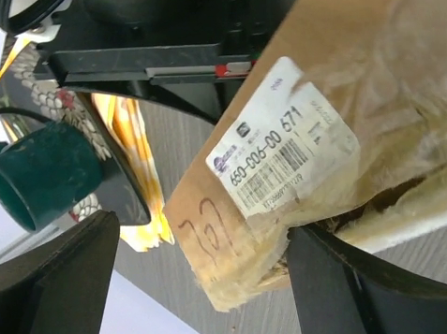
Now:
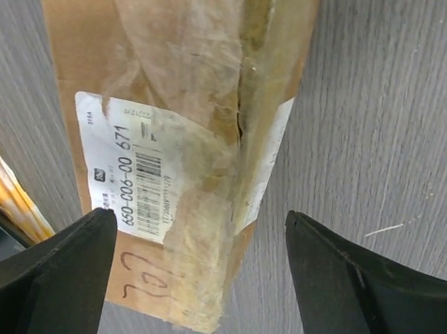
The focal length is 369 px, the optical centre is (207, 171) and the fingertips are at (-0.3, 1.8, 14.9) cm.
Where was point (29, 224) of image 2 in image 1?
[142, 171]
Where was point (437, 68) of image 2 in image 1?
out of view
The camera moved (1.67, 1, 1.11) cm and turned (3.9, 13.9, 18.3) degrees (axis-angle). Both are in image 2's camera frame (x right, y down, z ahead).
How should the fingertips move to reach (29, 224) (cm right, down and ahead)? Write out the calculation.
Same point in image 1: (142, 171)
Lens distortion: small, but there's too little parallax to triangulate reliably
Depth by eye ~ 31.4 cm
Right of the camera ~ -15.3 cm
Down from the camera ~ 4.5 cm
From the fingertips = (right, down, depth) - fingertips = (-15.3, 4.5, 31.4) - (-0.3, 1.8, 14.9) = (-15.0, 2.7, 16.5) cm
Between the fingers? no
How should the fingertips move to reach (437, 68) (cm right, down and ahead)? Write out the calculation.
Same point in image 1: out of view, so can't triangulate
Depth by eye ~ 16.1 cm
Right of the camera = (x - centre x) * depth / focal length = (437 - 207) * 16.1 / 369 = 10.0 cm
Down from the camera = (y - centre y) * depth / focal length = (68 - 171) * 16.1 / 369 = -4.5 cm
From the fingertips = (right, down, depth) - fingertips = (10.0, -4.5, 16.1) - (-0.3, 1.8, 14.9) = (10.3, -6.3, 1.2) cm
Between the fingers? no
